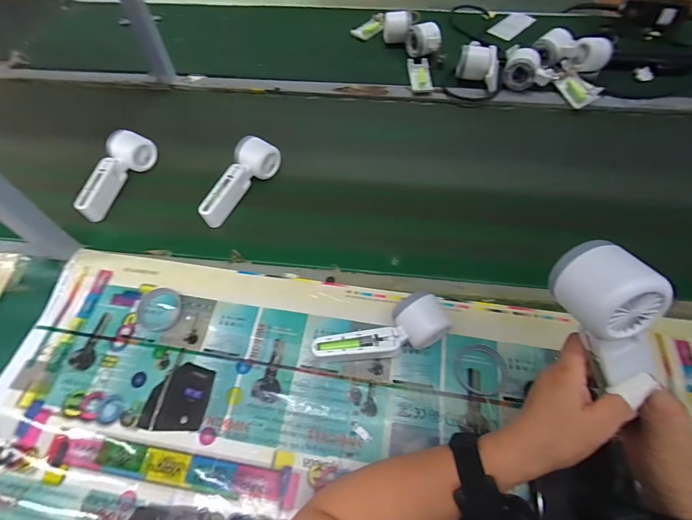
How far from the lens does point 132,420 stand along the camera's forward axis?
0.438 m

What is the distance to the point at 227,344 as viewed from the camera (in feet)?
1.599

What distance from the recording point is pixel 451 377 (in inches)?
17.80

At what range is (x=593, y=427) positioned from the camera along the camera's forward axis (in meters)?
0.290

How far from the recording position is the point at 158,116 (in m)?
0.741

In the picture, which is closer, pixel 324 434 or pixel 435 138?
pixel 324 434

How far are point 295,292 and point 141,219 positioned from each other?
0.344 meters

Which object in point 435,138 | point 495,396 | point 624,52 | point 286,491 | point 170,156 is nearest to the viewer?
point 286,491

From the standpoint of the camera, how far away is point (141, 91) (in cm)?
78.2

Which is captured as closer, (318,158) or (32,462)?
(32,462)

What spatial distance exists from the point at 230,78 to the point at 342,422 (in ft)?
2.344

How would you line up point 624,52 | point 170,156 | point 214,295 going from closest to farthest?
1. point 214,295
2. point 170,156
3. point 624,52

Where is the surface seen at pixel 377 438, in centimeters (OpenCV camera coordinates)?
(3.6, 20.0, 42.1)

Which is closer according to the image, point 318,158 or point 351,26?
point 318,158

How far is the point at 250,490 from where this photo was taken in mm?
398

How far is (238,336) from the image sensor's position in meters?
0.492

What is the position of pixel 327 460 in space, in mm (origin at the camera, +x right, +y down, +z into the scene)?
(-20, 219, 411)

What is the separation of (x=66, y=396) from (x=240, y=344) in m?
0.211

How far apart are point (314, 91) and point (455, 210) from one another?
0.406 metres

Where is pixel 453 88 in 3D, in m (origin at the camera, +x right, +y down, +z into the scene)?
(0.212, -0.336, 0.738)

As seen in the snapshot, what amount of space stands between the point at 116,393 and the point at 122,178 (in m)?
0.372

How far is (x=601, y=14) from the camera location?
860 millimetres

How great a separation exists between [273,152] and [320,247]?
0.192m
